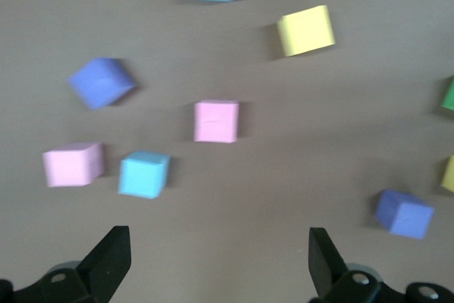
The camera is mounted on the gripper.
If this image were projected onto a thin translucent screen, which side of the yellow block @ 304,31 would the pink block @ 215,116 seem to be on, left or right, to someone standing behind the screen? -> right
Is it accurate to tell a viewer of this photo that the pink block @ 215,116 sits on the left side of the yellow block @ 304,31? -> yes
